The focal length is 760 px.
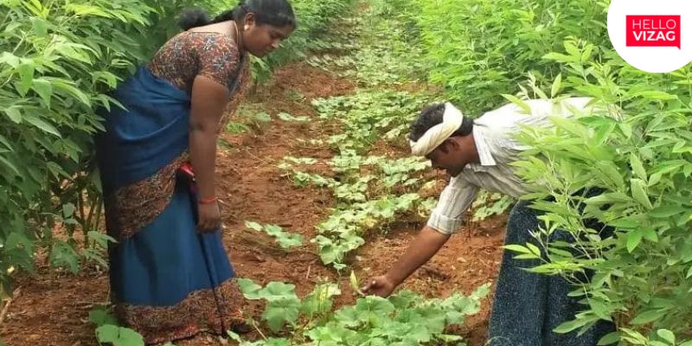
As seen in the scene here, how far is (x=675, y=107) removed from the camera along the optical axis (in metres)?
1.86

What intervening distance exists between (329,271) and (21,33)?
2.19 meters

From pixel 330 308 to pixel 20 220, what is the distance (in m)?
1.41

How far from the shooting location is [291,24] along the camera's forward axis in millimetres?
2963

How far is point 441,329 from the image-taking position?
3049mm

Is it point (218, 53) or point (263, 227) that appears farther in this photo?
point (263, 227)

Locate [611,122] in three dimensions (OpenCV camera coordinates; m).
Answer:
(0.64, -0.12, 1.84)

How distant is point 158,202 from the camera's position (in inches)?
121

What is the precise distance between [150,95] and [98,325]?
101 centimetres

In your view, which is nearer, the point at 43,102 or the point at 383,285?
the point at 43,102

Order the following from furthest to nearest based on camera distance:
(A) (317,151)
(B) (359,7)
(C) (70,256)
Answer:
1. (B) (359,7)
2. (A) (317,151)
3. (C) (70,256)

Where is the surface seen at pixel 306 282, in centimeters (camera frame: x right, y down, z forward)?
(-20, 56, 392)

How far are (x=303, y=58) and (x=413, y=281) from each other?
6620 millimetres

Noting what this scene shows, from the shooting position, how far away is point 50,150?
258 cm

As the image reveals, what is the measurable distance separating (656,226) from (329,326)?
1.57 m

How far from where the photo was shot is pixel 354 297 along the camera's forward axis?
12.0 ft

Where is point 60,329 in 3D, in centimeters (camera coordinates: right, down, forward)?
(-122, 67, 327)

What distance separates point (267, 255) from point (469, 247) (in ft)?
3.68

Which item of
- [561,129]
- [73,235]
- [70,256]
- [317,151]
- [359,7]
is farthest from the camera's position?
[359,7]

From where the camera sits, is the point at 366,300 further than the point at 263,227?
No

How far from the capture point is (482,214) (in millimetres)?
4441

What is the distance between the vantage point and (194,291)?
3217mm

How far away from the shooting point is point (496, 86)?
3.97 m
